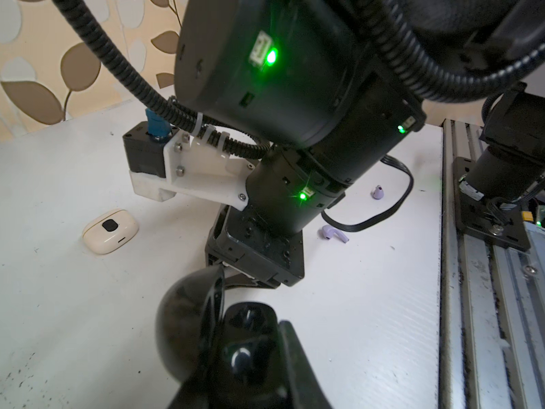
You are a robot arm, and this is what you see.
**Question:** Can you tell how far point [58, 191] is from the camera in mm?
**Answer:** Looks like 303 millimetres.

**Question:** Okay, point [279, 384] versus point [44, 49]: which one's closer to the camera?
**Answer:** I'd say point [279, 384].

**Question:** how far away is point [348, 31] from the camera in this shot
Report lengths in mm.
**Answer:** Depth: 84 millimetres.

**Question:** What's farther from the viewpoint: point [80, 134] or point [153, 33]?
**Answer:** Probably point [153, 33].

**Question:** Tell me how far into the scene point [262, 307] sits, measured from the camera. Report lengths in mm.
**Answer:** About 80 millimetres.

